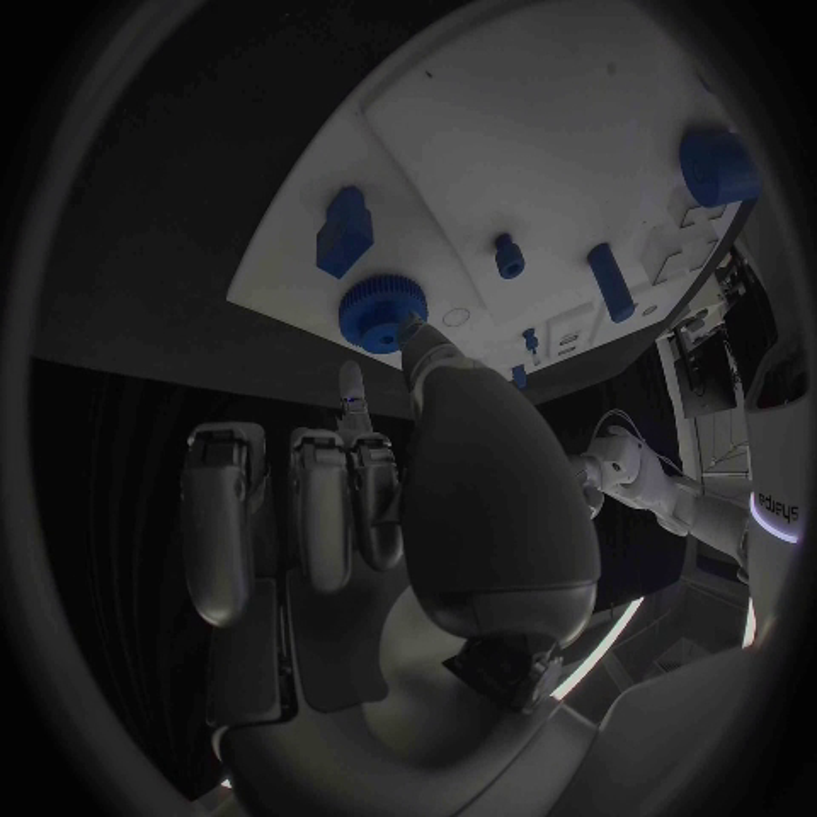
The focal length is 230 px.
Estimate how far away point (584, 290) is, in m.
0.157
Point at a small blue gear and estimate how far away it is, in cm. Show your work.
Pixel: (370, 315)
Opposite edges: (352, 342), (410, 280)
Span in pixels = √((410 − 352)² + (342 − 280)²) = 85 px
Real span ≈ 5.3 cm
Distance from the camera = focal length × real span ÷ span in pixels = 230 × 5.3 ÷ 85 = 14.3 cm
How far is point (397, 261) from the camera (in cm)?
11.8
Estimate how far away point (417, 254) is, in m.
0.116
